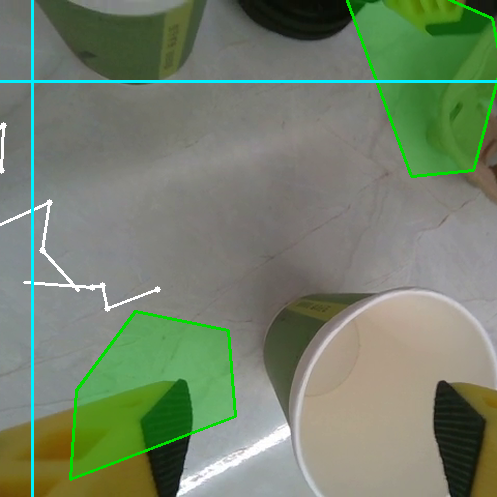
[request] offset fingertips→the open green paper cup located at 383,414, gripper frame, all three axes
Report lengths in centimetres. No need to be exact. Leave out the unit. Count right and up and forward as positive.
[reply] [+4, -10, +9]
